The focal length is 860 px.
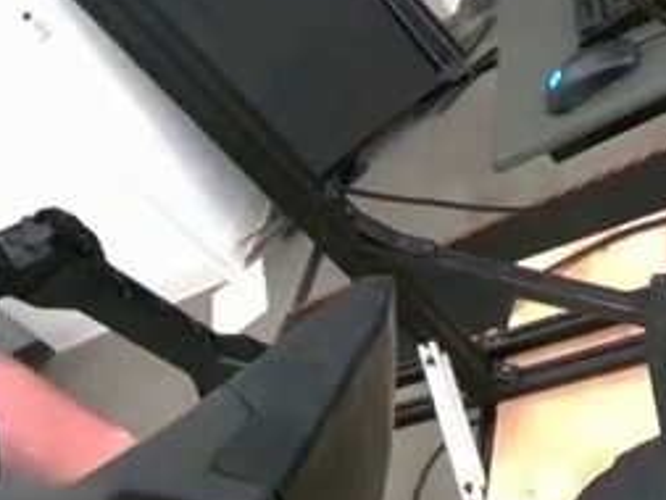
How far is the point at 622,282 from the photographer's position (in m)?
0.842

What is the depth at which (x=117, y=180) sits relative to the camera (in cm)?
331.1

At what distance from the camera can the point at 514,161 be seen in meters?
1.017

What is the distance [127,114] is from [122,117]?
21mm

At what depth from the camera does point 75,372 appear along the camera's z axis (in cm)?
404.2

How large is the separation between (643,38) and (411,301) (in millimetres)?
476

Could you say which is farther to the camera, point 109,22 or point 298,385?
point 109,22

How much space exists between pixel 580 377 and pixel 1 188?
2939 millimetres

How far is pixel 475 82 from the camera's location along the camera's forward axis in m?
3.215

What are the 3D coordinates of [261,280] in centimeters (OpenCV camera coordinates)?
(-26.7, 11.3, 351.4)

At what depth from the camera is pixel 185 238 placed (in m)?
3.438

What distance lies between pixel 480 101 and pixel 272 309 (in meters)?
1.095

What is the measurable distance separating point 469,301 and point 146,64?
0.360 m

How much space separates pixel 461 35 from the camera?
10.929 ft

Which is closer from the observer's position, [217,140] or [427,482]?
[217,140]

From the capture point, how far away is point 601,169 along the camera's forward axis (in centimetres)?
224.7

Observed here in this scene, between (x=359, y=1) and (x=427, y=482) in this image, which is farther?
(x=359, y=1)

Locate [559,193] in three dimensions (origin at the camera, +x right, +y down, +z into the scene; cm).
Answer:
(63.0, -15.6, 230.8)

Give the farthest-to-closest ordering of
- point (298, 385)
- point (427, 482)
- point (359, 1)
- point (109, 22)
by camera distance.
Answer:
point (359, 1) > point (427, 482) > point (109, 22) > point (298, 385)

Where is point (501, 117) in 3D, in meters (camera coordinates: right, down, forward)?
(0.221, -0.173, 1.087)

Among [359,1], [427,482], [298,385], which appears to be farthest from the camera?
[359,1]

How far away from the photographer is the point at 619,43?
0.981m

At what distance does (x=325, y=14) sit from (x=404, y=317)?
8.408 feet
